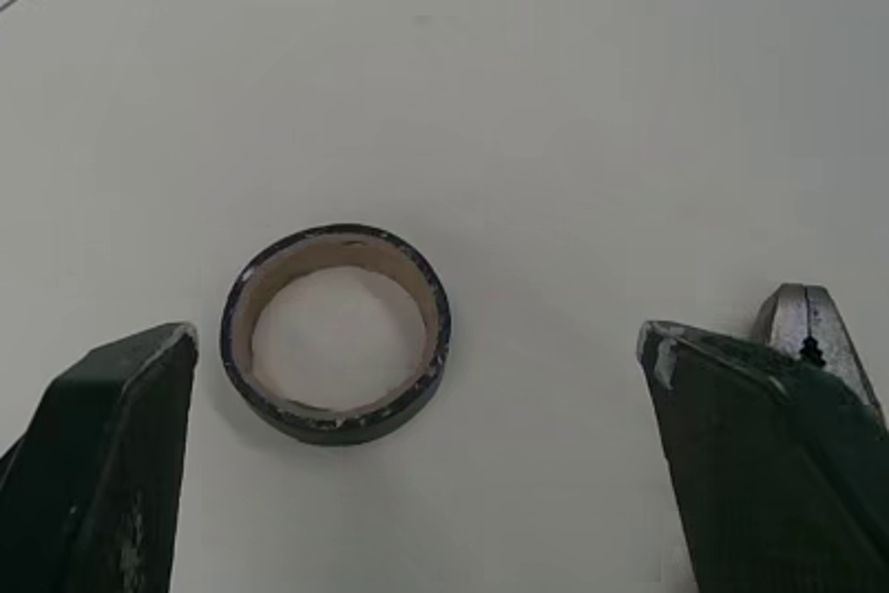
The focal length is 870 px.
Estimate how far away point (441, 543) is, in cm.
14.7
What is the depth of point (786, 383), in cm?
7.5
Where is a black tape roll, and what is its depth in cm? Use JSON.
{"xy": [374, 251], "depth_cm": 16.8}
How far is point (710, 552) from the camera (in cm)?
8.4
